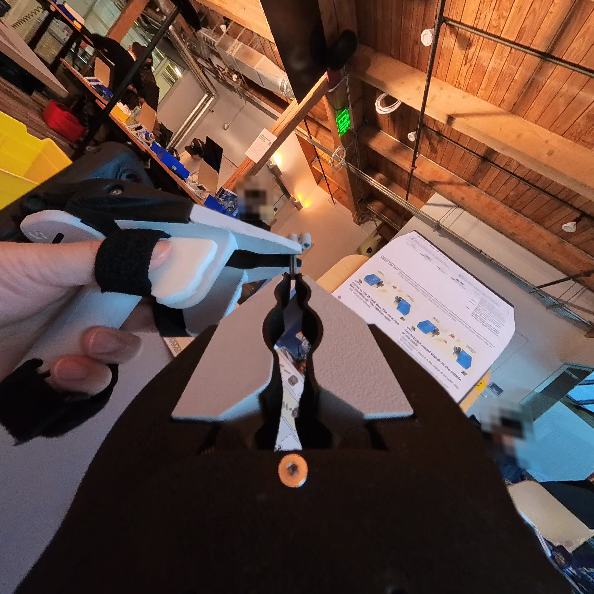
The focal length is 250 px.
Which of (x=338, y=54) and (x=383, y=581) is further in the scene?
(x=338, y=54)

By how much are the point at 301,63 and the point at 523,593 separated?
12.888 feet

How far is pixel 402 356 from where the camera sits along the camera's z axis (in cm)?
8.1

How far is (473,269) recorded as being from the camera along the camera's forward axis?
13.192 ft

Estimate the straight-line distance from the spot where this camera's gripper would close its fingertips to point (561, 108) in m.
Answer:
3.518

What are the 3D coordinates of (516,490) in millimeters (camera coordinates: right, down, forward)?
(1304, 1150, 1480)

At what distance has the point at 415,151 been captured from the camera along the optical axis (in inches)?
127.42

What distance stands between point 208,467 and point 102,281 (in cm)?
10.1

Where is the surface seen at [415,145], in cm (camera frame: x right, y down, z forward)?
(150.1, -190.7, 314.5)

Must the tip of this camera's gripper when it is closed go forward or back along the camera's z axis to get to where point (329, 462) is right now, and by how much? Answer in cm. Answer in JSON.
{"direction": "back", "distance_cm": 10.2}

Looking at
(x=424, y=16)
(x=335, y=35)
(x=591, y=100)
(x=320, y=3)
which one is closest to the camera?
(x=591, y=100)

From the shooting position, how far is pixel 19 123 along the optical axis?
0.386m

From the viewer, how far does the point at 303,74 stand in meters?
2.977

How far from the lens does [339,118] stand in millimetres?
3756

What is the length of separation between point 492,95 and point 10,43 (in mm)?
3635

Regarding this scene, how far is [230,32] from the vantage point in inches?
178.82

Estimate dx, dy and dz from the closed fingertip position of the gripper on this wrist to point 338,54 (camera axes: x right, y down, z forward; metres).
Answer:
(0.472, -2.728, 2.665)

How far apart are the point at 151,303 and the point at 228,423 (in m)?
0.117

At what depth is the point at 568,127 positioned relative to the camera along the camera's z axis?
2.279 metres

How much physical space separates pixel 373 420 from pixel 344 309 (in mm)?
47

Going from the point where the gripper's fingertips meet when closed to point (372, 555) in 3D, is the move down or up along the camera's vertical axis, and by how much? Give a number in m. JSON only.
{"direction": "down", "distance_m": 0.055}

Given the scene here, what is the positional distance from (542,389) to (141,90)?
668.8 cm

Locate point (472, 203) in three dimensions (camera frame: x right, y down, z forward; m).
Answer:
(2.573, -1.378, 3.658)

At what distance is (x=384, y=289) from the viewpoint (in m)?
0.491

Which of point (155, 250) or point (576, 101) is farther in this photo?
point (576, 101)

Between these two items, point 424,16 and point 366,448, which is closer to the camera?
point 366,448

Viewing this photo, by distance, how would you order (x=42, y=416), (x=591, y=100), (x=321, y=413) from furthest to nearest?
(x=591, y=100) > (x=42, y=416) > (x=321, y=413)
